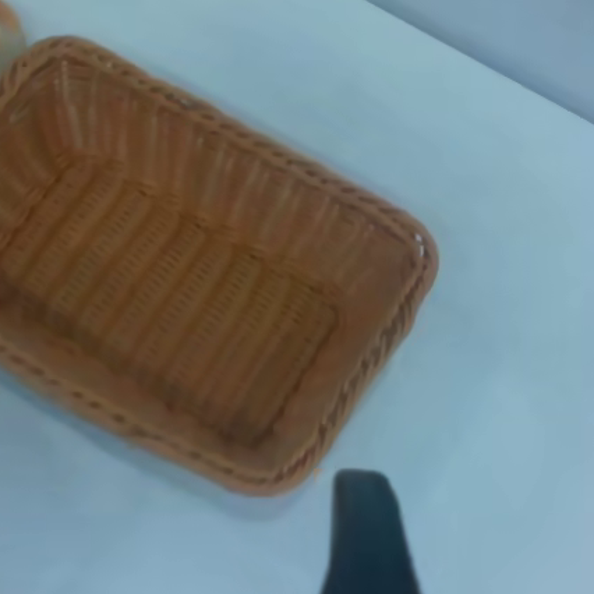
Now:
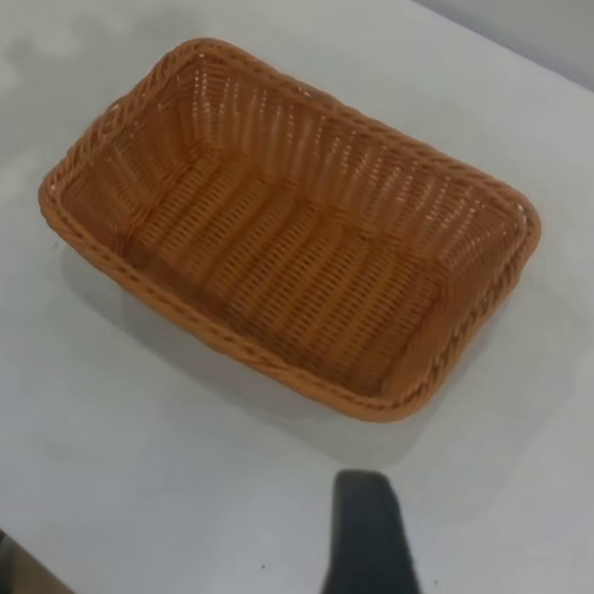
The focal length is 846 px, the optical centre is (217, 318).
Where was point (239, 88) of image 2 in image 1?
[107, 92]
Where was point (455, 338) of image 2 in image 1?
[345, 394]
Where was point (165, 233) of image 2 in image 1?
[31, 259]
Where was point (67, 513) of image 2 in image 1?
out of view
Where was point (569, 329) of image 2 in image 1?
[474, 354]
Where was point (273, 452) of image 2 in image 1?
[157, 510]
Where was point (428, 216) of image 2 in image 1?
[321, 238]
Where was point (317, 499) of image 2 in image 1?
[204, 562]
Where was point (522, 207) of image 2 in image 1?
[419, 236]
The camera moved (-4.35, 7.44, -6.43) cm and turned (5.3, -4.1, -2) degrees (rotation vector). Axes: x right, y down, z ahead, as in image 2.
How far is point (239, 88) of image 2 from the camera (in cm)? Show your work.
In image 1: (107, 92)
Lens distortion: small
Corrected for the turn = (107, 92) rotated by (-5.3, 4.1, 2) degrees = (176, 173)
Parallax in y = 173 - 88 = 85 px
Pixels from centre = 173 - 318 = -145 px
Depth = (focal length · move down - pixels from centre · move ahead) / parallax = (846 · 7.44 - (-145) · (-6.43)) / 85 = (6294.24 - 932.35) / 85 = 5361.89 / 85 = 63.1 cm
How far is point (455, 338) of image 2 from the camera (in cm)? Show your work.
In image 1: (345, 394)
Lens distortion: small
Corrected for the turn = (345, 394) rotated by (-5.3, 4.1, 2) degrees = (406, 481)
Parallax in y = 481 - 338 = 143 px
Pixels from centre = 481 - 318 = 163 px
Depth = (focal length · move down - pixels from centre · move ahead) / parallax = (846 · 7.44 - 163 · (-6.43)) / 143 = (6294.24 - (-1048.09)) / 143 = 7342.33 / 143 = 51.3 cm
